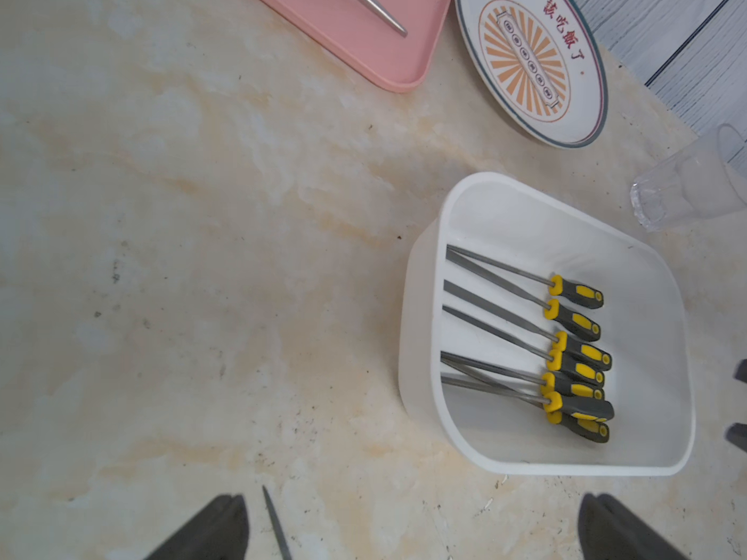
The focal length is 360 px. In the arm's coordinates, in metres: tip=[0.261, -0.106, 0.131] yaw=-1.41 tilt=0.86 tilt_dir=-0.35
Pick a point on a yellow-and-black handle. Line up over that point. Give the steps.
Yellow-and-black handle: at (584, 294)
Where the gripper would land: (289, 442)
Offset right in the picture ≈ 0.242 m
Offset up in the picture ≈ 0.103 m
Picture right, in the arm's axes = (cos(yaw), sin(yaw)) = (cos(-1.41), sin(-1.41)) = (0.160, -0.987)
Picture up, in the arm's axes = (-sin(yaw), cos(yaw)) = (0.987, 0.160)
Move = offset right × picture right + offset up × picture up = 0.242 × (0.160, -0.987) + 0.103 × (0.987, 0.160) = (0.140, -0.222) m
New position = tip + move = (0.261, -0.106) + (0.140, -0.222) = (0.401, -0.328) m
Distance to move = √(0.140² + (-0.222)²) = 0.262 m
Lined up already (within 0.02 m)? 0.262 ≥ 0.02, so no
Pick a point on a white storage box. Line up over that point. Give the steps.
White storage box: at (498, 219)
Where the gripper would land: (289, 442)
Offset right in the picture ≈ 0.130 m
Offset up in the picture ≈ 0.138 m
Picture right, in the arm's axes = (cos(yaw), sin(yaw)) = (cos(-1.41), sin(-1.41)) = (0.160, -0.987)
Picture up, in the arm's axes = (-sin(yaw), cos(yaw)) = (0.987, 0.160)
Move = offset right × picture right + offset up × picture up = 0.130 × (0.160, -0.987) + 0.138 × (0.987, 0.160) = (0.157, -0.106) m
New position = tip + move = (0.261, -0.106) + (0.157, -0.106) = (0.418, -0.212) m
Distance to move = √(0.157² + (-0.106)²) = 0.189 m
Lined up already (within 0.02 m)? 0.189 ≥ 0.02, so no
